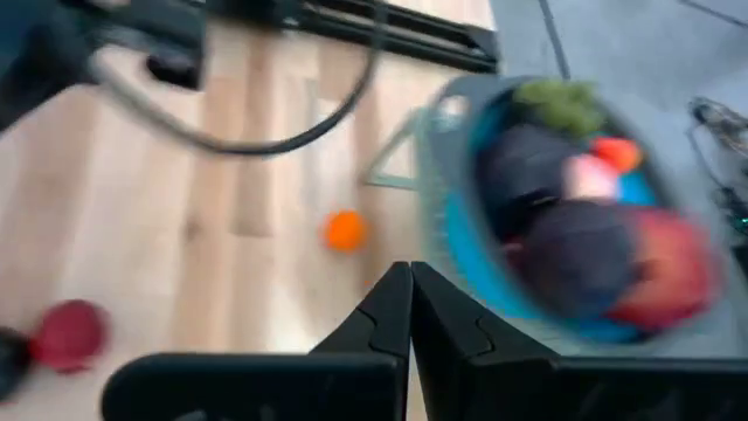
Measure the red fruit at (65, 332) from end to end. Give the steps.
Real span ≈ 4.3 cm
Edge pixels: (42, 320), (99, 351)
Apparent span = √((99 − 42)² + (351 − 320)²) = 65 px
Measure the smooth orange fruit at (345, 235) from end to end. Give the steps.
Real span ≈ 4.4 cm
Edge pixels: (345, 211), (345, 252)
Apparent span = 252 − 211 = 41 px
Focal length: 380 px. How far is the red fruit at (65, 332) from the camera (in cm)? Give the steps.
Distance from the camera = focal length × real span / apparent span = 380 × 4.3 / 65 = 25.1 cm
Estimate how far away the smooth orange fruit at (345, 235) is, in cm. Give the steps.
Distance from the camera = focal length × real span / apparent span = 380 × 4.4 / 41 = 40.8 cm
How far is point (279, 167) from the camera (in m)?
0.417
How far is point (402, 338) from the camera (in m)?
0.064
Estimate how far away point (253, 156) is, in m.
0.409
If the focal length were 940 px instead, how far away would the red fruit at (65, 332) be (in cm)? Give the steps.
Distance from the camera = focal length × real span / apparent span = 940 × 4.3 / 65 = 62.2 cm
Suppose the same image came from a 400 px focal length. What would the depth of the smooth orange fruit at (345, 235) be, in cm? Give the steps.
Distance from the camera = focal length × real span / apparent span = 400 × 4.4 / 41 = 42.9 cm
